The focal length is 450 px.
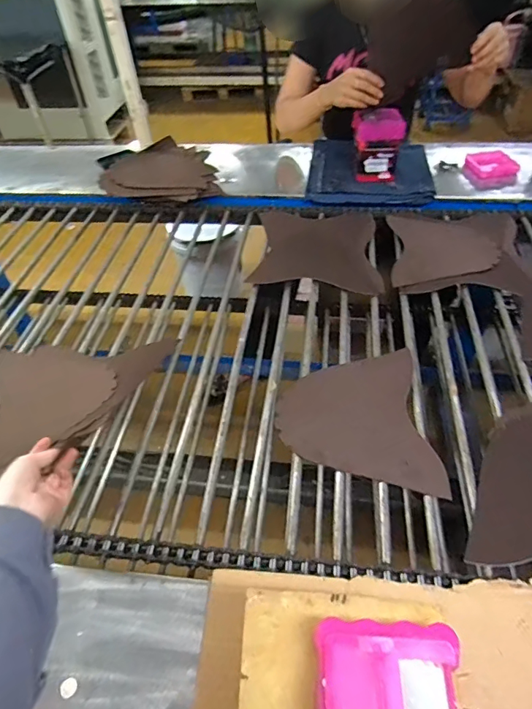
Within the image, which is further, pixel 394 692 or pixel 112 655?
pixel 112 655

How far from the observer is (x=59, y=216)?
3.690 ft

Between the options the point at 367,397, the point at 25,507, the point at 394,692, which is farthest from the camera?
the point at 367,397

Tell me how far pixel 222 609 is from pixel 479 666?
25.9cm

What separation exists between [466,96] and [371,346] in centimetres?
77.3

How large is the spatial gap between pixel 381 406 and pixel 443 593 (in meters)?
0.27

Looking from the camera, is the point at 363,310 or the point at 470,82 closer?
the point at 363,310

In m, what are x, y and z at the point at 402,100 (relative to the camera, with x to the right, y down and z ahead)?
(0.344, -0.641, 1.130)

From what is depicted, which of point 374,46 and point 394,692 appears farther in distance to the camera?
point 374,46

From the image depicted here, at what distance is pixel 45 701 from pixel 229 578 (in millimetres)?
209

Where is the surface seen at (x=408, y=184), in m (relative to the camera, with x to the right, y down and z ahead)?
(0.339, -0.403, 1.062)

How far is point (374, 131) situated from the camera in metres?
1.04

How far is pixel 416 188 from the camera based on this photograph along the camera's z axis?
1049mm

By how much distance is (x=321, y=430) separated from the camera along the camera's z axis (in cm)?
66.2

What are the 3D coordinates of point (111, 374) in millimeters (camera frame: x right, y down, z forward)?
(-255, 33, 737)

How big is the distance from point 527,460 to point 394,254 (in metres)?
0.49

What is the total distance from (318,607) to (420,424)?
0.33m

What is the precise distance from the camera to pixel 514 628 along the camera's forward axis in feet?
1.47

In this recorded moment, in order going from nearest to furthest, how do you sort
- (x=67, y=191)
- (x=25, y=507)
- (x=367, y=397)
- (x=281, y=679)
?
1. (x=281, y=679)
2. (x=25, y=507)
3. (x=367, y=397)
4. (x=67, y=191)

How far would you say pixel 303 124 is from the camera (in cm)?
113.9

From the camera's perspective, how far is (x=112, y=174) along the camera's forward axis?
110.9 centimetres

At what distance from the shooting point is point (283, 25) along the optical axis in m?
1.99

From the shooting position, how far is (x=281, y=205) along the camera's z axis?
1071mm
